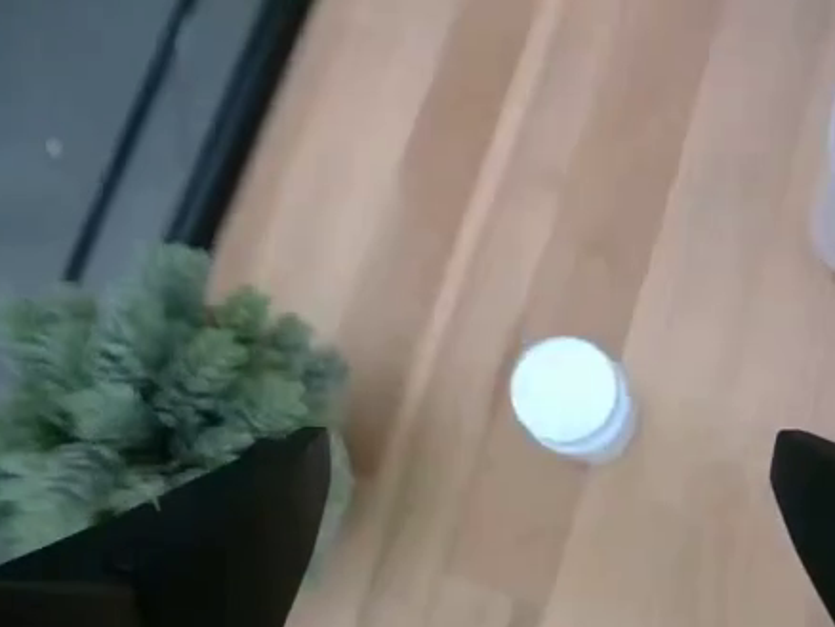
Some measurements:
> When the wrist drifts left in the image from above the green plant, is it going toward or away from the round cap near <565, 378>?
away from
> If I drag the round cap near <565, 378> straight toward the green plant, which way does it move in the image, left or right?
left
